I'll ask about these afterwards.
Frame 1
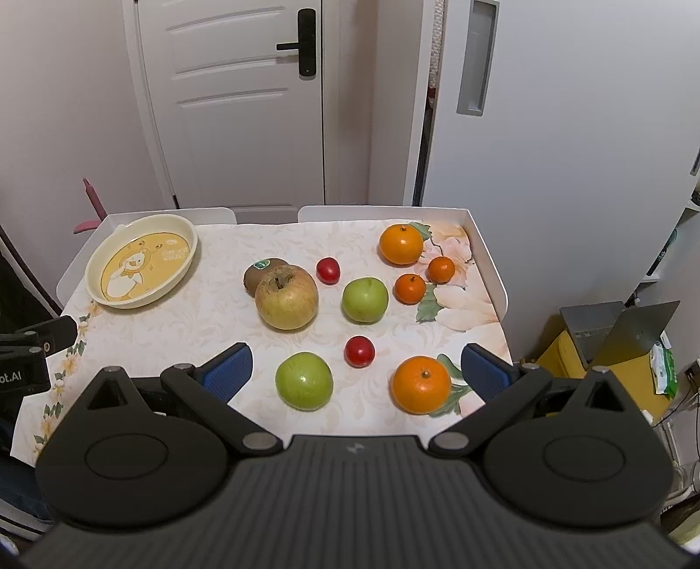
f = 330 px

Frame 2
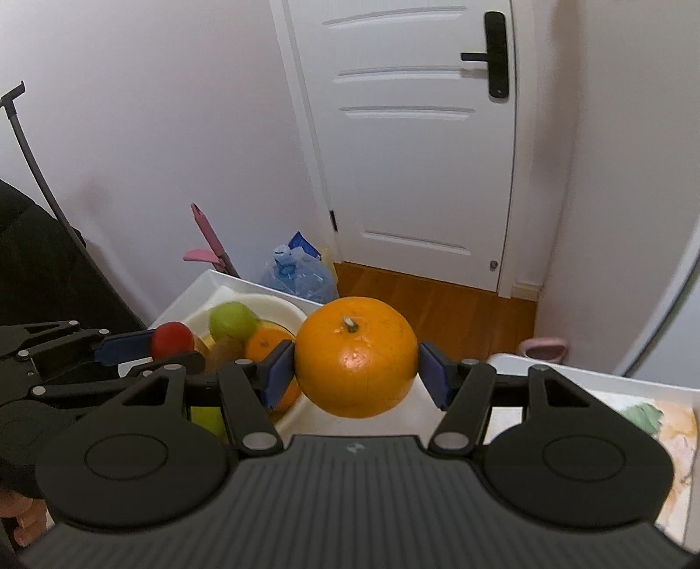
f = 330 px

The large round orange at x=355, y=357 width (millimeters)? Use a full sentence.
The span of the large round orange at x=355, y=357 from edge to edge is 48 mm.
